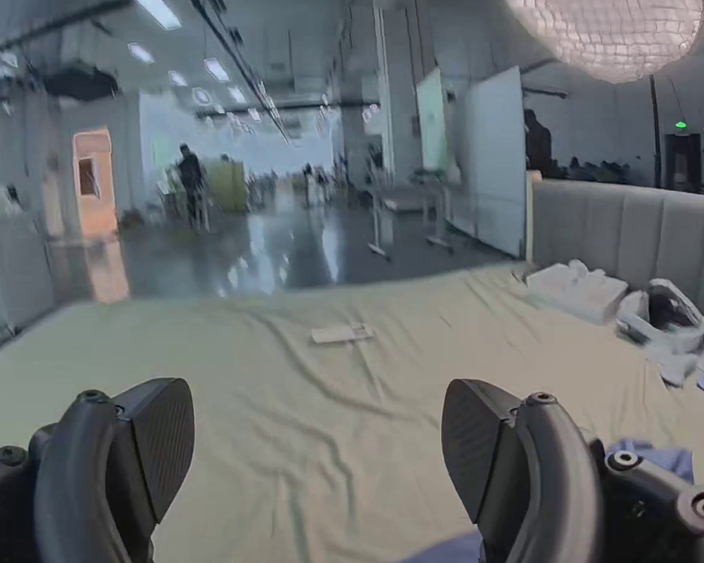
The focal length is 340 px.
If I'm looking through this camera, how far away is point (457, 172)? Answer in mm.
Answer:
3952
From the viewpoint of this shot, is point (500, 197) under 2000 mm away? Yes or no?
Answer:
no
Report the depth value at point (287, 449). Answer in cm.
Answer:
51.8
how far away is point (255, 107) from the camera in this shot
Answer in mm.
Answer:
6380
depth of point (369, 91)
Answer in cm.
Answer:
646.0
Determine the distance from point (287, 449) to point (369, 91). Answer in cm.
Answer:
732.5
